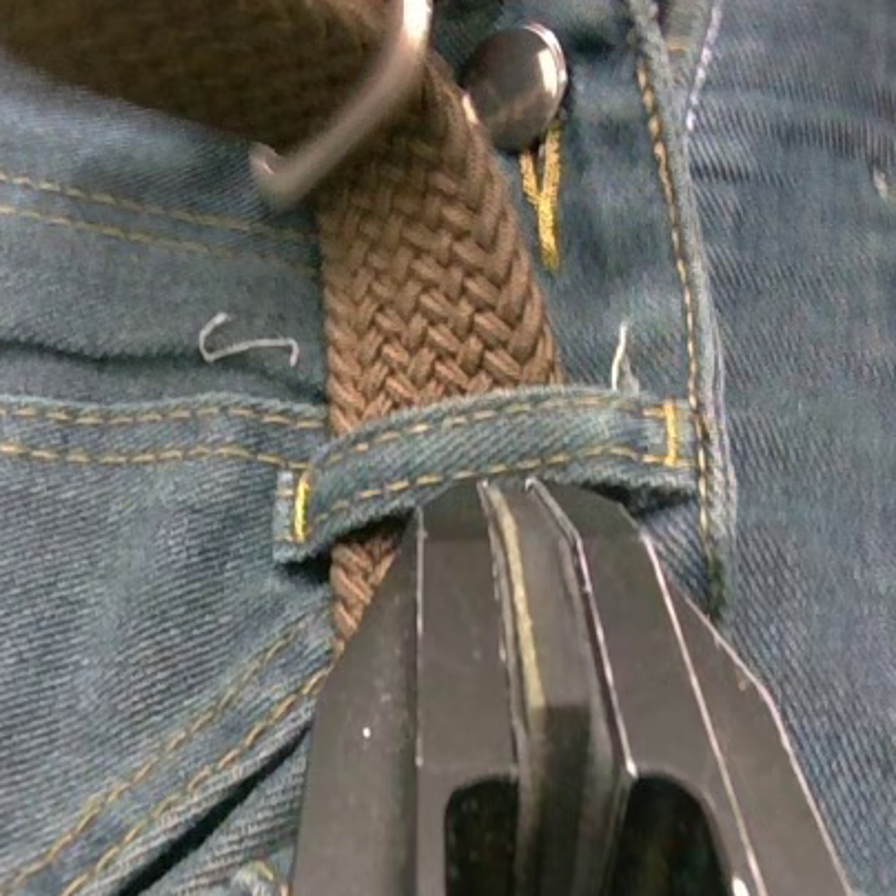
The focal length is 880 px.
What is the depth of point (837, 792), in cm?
8.2
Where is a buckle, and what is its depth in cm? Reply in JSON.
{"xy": [355, 112], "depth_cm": 9.9}
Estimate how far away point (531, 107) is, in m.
0.12
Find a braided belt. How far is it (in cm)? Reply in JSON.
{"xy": [418, 265], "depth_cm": 10.0}
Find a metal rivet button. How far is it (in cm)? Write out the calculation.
Location: (517, 76)
Opposite edges: (493, 37), (547, 129)
Size in the image = √((547 − 493)² + (129 − 37)²) = 107 px
Actual size ≈ 1.5 cm
Distance from the camera = focal length × actual size ÷ size in the image = 880 × 1.5 ÷ 107 = 12.3 cm
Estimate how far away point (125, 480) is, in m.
0.10
